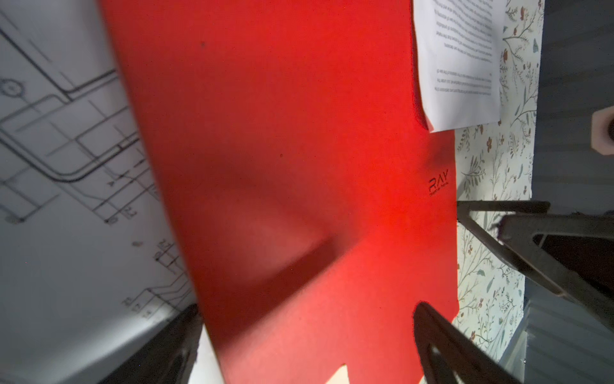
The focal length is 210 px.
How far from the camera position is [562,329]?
1.526ft

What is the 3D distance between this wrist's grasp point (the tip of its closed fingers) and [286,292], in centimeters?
1.5

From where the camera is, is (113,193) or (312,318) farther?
(312,318)

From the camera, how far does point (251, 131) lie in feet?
0.28

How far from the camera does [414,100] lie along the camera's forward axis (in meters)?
0.14

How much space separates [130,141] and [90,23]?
0.114 ft

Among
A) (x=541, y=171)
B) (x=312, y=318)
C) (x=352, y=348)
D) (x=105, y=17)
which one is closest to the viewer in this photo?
(x=105, y=17)

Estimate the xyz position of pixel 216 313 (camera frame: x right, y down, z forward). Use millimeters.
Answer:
(-37, 46, 86)

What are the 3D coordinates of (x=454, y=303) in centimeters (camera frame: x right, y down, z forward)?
(16.5, 11.7, 24.2)

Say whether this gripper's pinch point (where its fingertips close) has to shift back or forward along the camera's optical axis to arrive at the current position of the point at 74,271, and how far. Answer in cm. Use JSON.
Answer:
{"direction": "back", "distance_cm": 2.2}

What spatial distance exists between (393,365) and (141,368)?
6.72 inches

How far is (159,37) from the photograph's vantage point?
0.228 feet

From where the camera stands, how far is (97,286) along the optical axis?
0.250 ft

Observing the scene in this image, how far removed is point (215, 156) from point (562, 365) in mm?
817

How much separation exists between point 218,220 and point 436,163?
0.17 metres

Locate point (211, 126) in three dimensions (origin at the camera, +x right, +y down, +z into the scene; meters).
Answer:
(-0.035, -0.022, 0.078)

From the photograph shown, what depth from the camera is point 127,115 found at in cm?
7.5

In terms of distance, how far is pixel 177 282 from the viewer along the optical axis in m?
0.09

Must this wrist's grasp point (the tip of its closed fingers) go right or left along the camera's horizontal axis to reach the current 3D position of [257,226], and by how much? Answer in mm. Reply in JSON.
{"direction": "left", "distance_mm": 21}

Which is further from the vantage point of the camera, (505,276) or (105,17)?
(505,276)

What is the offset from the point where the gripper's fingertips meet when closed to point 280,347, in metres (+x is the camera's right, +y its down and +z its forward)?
(-0.012, 0.020, 0.012)

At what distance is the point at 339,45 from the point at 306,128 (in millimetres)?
43

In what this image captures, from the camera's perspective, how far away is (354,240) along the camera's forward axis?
124mm

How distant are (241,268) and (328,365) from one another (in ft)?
0.28

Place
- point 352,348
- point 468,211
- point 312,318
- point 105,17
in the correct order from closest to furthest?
point 105,17, point 312,318, point 352,348, point 468,211

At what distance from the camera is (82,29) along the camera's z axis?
0.07m

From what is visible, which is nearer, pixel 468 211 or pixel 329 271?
pixel 329 271
